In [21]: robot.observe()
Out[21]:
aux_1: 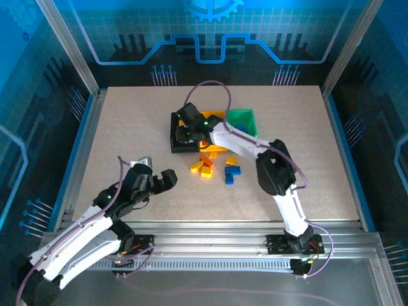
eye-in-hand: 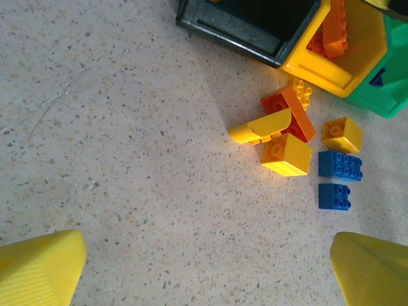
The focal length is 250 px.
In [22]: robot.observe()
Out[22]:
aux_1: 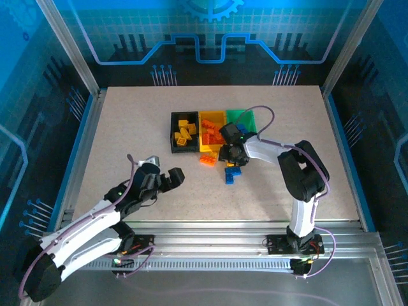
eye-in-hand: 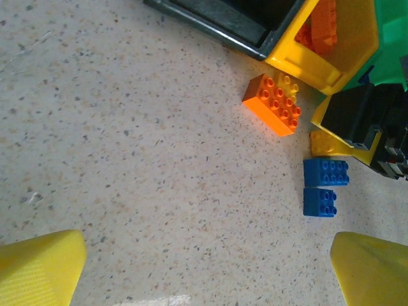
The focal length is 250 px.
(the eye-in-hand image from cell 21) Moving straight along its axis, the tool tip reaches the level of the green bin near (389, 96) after twenty-nine centimetres.
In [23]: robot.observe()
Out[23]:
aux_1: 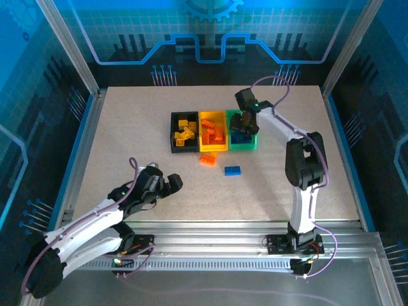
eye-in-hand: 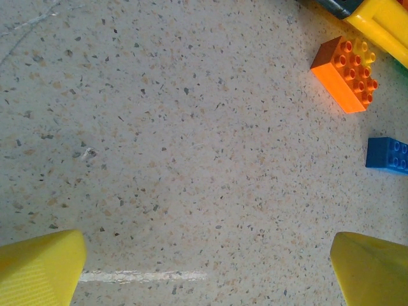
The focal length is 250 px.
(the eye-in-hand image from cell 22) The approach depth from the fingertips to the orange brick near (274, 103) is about seventeen centimetres.
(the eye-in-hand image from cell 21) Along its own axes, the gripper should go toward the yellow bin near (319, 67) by twelve centimetres right and three centimetres up.
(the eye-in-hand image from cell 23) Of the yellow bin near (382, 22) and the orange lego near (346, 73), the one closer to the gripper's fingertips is the orange lego.
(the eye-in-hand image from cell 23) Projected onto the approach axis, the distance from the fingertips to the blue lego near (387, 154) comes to fifteen centimetres.
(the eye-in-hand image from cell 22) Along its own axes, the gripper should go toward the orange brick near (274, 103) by six centimetres right and one centimetre up.
